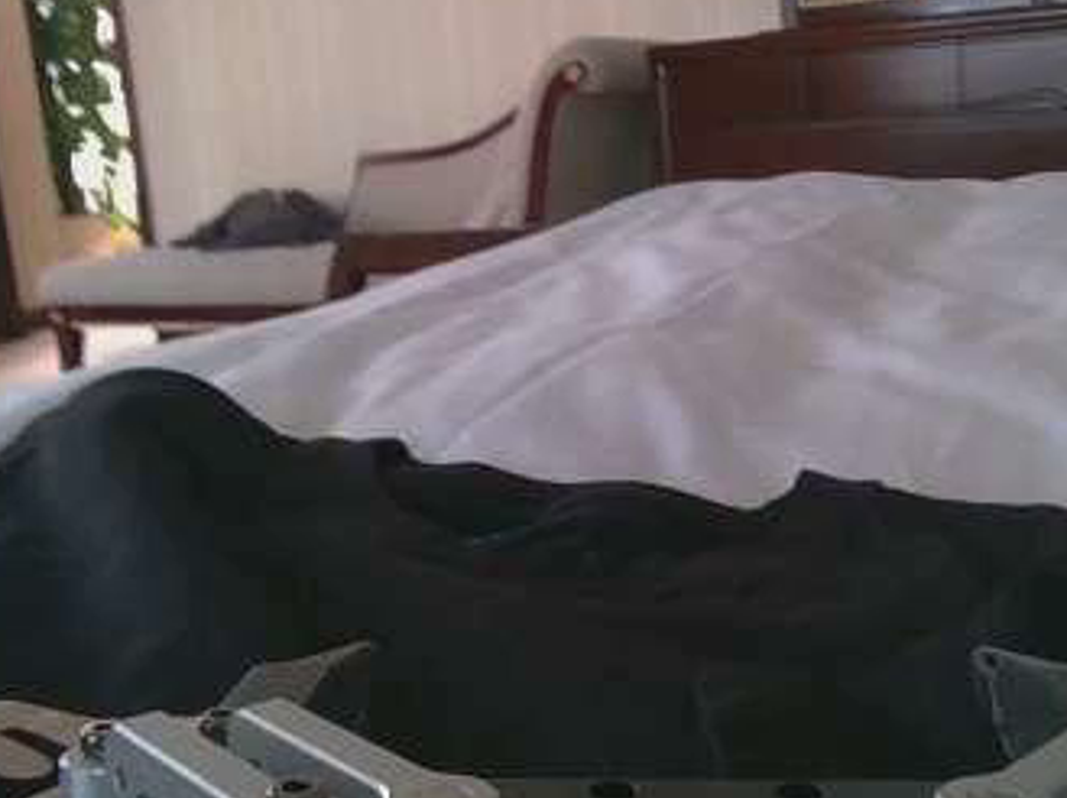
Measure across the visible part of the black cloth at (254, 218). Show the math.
Physical span: about 43.1 cm
Opposite edges: (204, 222), (337, 214)
Span in the image = sqrt((337 - 204)^2 + (222 - 214)^2) = 133 px
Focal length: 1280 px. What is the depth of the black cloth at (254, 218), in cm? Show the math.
Distance = focal length * physical span / span in the image = 1280 * 43.1 / 133 = 414.8 cm
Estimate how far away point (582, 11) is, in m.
3.747
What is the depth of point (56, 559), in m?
0.375
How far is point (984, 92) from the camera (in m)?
2.923
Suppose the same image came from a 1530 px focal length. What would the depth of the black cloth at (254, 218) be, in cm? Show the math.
Distance = focal length * physical span / span in the image = 1530 * 43.1 / 133 = 495.8 cm
